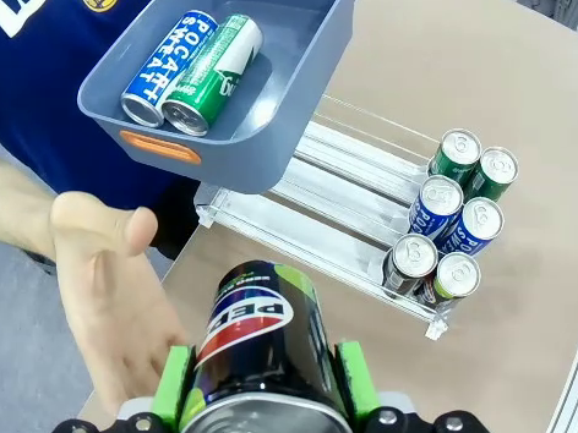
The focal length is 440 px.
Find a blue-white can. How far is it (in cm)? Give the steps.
Pixel: (435, 207)
Edges: (416, 198), (453, 218)
Apparent span = sqrt((453 - 416)^2 + (218 - 198)^2) = 42 px
Real span ≈ 4.8 cm
Distance from the camera = focal length * real span / apparent span = 440 * 4.8 / 42 = 50.3 cm
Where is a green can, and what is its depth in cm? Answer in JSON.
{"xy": [201, 93], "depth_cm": 40.7}
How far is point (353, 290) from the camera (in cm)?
59.7
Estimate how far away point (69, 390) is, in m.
1.45
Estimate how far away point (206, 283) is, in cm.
62.4
